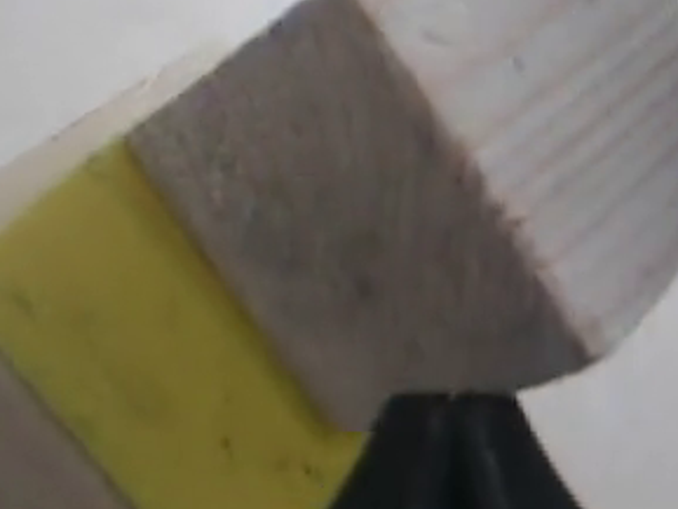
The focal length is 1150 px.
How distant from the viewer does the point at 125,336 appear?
6.64 inches

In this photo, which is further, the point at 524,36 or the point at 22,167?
the point at 22,167

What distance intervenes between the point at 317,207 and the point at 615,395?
27.3 centimetres

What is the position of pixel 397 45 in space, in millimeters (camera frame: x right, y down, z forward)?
(6, -21, 114)

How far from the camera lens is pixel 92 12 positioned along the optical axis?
31.3 centimetres

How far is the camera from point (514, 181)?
0.388ft

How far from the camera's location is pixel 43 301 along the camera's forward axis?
0.177 meters

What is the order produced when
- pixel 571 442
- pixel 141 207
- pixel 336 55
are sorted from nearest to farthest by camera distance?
1. pixel 336 55
2. pixel 141 207
3. pixel 571 442

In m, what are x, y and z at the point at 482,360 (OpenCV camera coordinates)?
(0.016, 0.012, 0.131)

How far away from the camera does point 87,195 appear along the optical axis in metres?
0.154

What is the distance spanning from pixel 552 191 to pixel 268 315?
46mm

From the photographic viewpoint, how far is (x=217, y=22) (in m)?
0.334

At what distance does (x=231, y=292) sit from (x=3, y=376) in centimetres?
6.0

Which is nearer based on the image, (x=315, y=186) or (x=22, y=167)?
(x=315, y=186)

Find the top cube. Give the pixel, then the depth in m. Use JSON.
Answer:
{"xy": [456, 155], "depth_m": 0.116}

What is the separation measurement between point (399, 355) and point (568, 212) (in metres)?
0.030

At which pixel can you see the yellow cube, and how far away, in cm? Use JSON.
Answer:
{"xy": [153, 357], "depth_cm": 16.7}

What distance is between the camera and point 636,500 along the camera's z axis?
37.5cm

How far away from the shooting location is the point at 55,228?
163 millimetres
